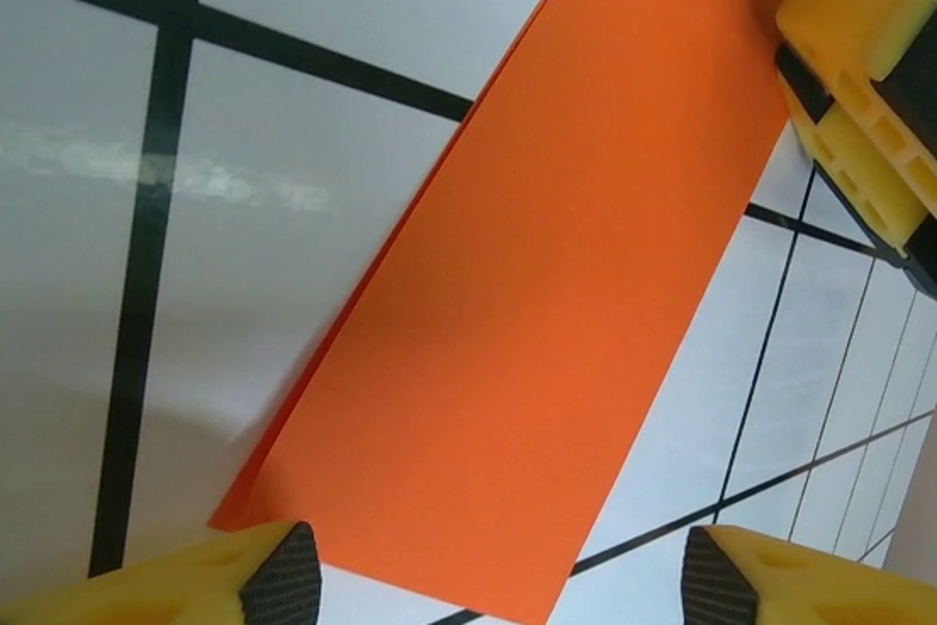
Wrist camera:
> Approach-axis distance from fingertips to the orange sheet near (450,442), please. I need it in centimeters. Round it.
Roughly 3 cm.
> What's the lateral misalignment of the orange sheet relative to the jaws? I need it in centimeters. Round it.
Left: 1 cm.
